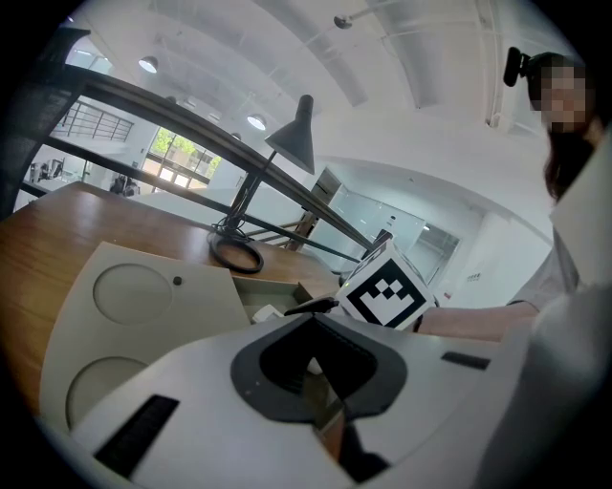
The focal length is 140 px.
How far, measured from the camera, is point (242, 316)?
147 mm

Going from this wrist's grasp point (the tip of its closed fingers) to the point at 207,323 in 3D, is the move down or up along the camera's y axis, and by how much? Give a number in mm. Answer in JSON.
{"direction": "down", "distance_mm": 24}

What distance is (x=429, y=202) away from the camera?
2.48 metres

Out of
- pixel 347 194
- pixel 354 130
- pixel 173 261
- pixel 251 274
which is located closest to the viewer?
pixel 173 261

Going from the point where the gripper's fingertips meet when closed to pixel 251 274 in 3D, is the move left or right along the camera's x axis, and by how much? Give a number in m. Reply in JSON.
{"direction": "left", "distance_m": 0.143}

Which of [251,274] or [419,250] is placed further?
[419,250]

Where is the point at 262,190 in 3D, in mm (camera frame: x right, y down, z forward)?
(-772, -912, 2329)

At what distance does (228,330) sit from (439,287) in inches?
138.80

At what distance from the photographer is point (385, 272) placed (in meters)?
0.10

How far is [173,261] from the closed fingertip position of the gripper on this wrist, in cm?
19.1

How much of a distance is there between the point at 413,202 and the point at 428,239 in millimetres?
929

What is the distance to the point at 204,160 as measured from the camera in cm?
347.8

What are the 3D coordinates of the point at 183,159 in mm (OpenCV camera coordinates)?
(-3606, -2459, 3040)

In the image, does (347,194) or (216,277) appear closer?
(216,277)

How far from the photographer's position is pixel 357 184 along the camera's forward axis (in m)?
3.74

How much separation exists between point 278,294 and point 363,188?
13.150 ft

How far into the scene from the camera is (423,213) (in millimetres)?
2624

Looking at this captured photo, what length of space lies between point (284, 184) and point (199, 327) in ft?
1.85

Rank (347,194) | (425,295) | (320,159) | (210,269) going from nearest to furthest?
(425,295), (210,269), (320,159), (347,194)

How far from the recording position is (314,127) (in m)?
3.07

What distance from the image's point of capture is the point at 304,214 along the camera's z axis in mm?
2636

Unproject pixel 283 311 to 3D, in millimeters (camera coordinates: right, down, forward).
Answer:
(-48, 136, 269)

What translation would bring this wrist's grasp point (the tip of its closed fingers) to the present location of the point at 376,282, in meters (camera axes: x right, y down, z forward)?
(0.043, -0.025, -0.011)

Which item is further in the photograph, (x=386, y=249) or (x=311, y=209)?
(x=311, y=209)

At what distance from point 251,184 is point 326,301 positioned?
0.48 metres

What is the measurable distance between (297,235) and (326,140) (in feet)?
9.44

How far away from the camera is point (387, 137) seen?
1.77 meters
